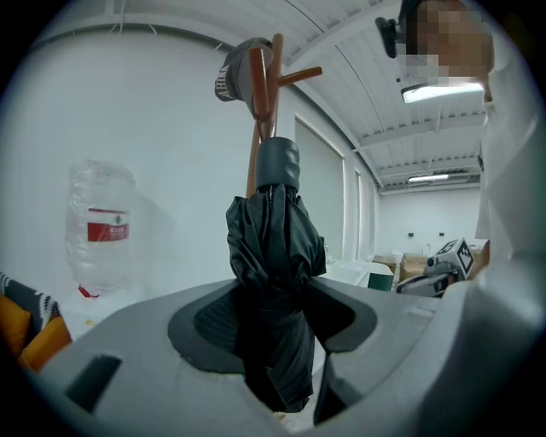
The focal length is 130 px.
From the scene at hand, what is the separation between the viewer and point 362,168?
2575mm

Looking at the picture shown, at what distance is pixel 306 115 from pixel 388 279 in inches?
86.74

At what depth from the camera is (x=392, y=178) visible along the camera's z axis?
2.84m

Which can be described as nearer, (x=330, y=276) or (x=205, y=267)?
(x=205, y=267)

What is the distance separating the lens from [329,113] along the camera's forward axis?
1.39 m

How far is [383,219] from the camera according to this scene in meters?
3.27

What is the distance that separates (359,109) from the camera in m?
1.35

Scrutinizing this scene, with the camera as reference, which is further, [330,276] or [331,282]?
[330,276]

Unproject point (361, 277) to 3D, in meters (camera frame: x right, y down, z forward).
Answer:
(0.720, 0.502, 0.891)

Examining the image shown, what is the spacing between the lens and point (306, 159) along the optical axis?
1.44m

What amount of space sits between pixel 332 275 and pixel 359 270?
0.879 feet

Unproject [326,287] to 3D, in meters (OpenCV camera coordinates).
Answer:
(0.032, 0.043, 0.070)

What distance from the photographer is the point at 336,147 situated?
1926 mm

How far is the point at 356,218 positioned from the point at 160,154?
260.2 centimetres

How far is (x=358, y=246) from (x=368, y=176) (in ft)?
6.05

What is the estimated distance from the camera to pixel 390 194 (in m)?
3.15
